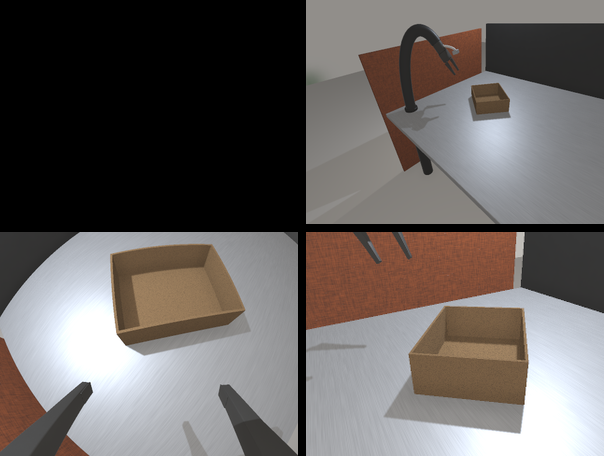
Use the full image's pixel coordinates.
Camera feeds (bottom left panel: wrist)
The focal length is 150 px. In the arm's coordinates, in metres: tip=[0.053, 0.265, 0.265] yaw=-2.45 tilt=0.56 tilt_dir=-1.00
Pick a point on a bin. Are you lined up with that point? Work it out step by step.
Bin: pixel (171, 292)
Where the gripper would land: (154, 384)
Gap right in the image ≈ 0.036 m
Gap up in the image ≈ 0.229 m
Image right, in the arm's axes = (cos(yaw), sin(yaw)) = (cos(-2.45), sin(-2.45)) = (-0.770, -0.638)
Image up, in the arm's axes = (-sin(yaw), cos(yaw)) = (0.638, -0.770)
Move = gap right × image right + gap up × image up = 0.036 × (-0.770, -0.638) + 0.229 × (0.638, -0.770) = (0.118, -0.199) m
Target = tip + move = (0.053, 0.265) + (0.118, -0.199) = (0.171, 0.066) m
Length of the move = √(0.118² + (-0.199)²) = 0.231 m
Lined up (within 0.02 m)? 0.231 ≥ 0.02, so no
